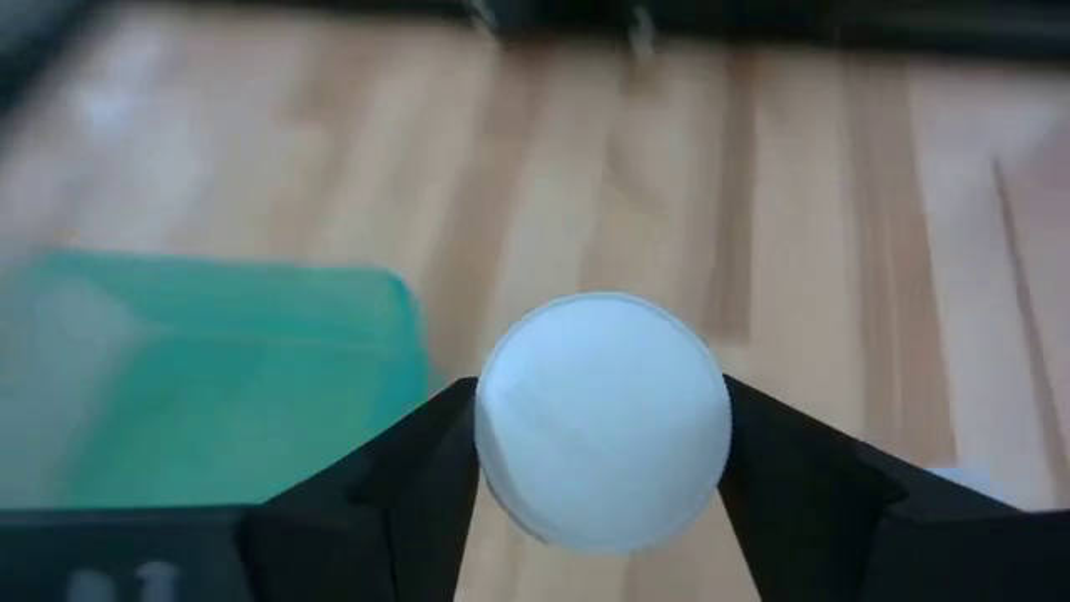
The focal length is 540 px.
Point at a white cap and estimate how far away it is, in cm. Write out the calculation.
Pixel: (604, 408)
Edges: (602, 293), (602, 550)
Apparent size = 550 - 293 = 257 px
Physical size: about 4.5 cm
Depth = focal length * physical size / apparent size = 540 * 4.5 / 257 = 9.5 cm
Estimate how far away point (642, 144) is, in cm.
32.4
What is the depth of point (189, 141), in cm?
35.2
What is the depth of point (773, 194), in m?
0.300
